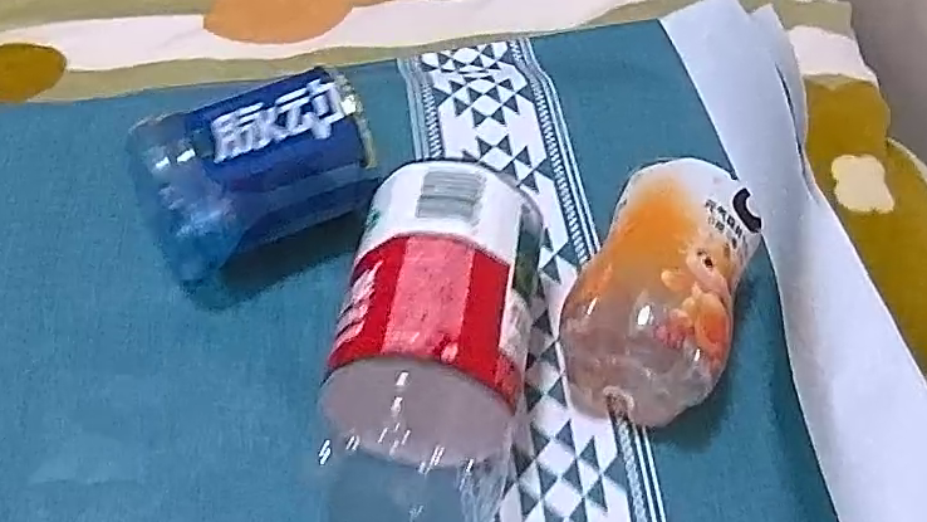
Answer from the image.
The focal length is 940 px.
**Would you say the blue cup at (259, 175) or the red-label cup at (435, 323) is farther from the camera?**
blue cup

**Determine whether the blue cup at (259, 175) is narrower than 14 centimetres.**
Yes

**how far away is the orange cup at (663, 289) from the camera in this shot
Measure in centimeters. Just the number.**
29.1

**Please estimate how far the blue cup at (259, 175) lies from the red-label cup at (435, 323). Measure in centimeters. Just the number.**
9.5

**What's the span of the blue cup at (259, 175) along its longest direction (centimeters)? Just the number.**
8.7

